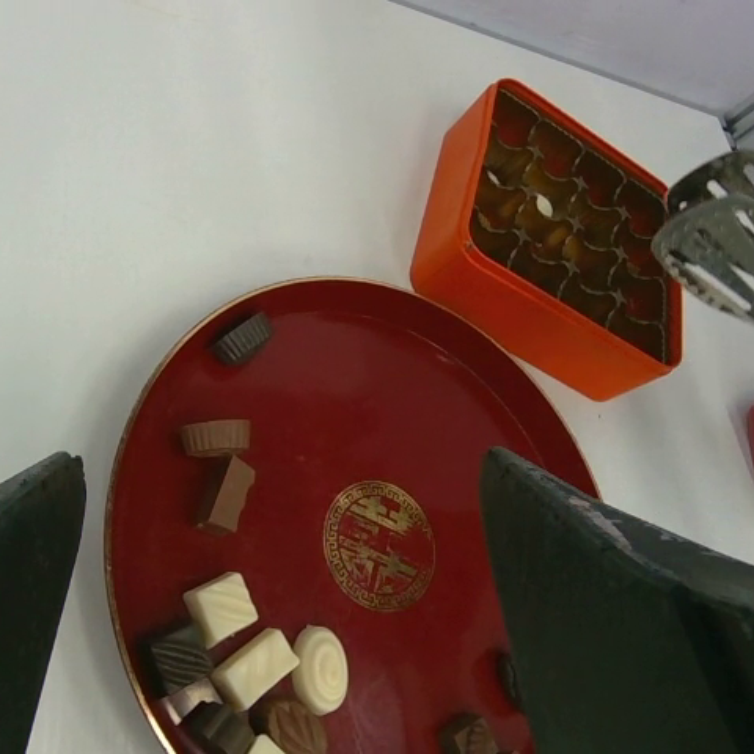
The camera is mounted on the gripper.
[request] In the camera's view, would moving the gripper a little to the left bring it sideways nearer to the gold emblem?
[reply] No
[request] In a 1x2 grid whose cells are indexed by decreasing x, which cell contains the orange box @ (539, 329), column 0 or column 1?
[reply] Column 0
